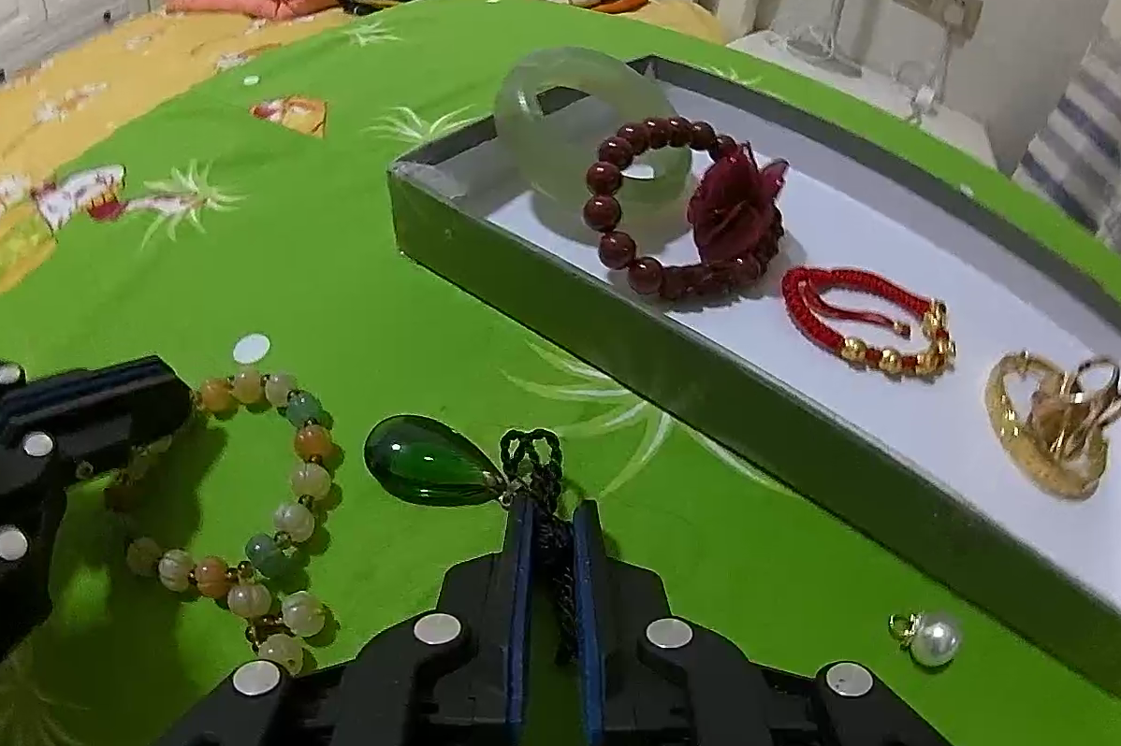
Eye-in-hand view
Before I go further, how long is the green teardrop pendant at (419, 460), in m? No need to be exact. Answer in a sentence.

The longest measurement of the green teardrop pendant at (419, 460) is around 0.03 metres.

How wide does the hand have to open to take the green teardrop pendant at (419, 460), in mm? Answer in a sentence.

Side to side, the width of the green teardrop pendant at (419, 460) is about 20 millimetres.

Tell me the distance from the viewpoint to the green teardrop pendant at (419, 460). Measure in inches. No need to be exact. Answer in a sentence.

The depth of the green teardrop pendant at (419, 460) is 5 inches.

